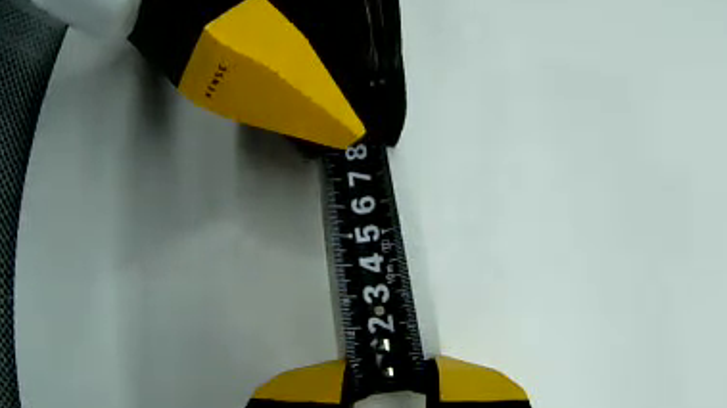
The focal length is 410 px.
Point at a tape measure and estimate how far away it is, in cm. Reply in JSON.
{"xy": [382, 351], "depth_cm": 10.9}
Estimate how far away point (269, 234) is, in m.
0.146
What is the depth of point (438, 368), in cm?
9.4
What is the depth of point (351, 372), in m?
0.102
